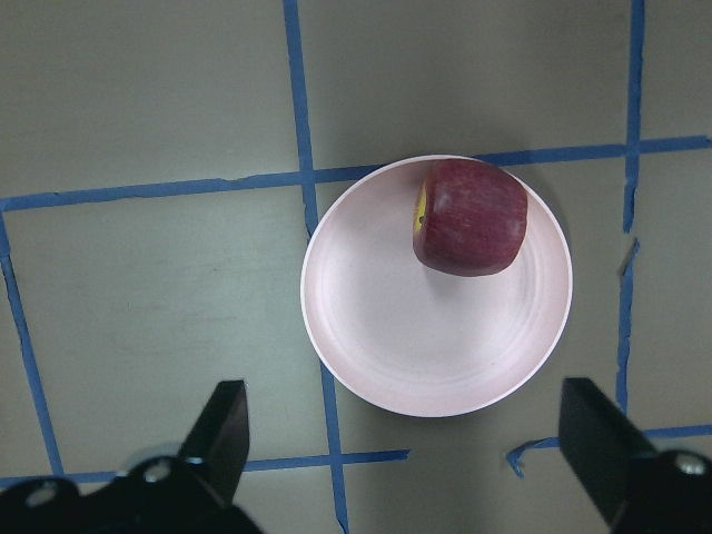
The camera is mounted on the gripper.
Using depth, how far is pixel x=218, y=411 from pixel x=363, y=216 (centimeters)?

26.9 centimeters

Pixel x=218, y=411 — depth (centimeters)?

12.5 centimeters

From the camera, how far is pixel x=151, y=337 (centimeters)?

41.6 centimeters

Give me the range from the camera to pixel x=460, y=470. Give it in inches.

17.5 inches

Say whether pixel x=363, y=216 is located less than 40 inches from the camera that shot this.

yes

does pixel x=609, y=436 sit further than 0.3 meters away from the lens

no

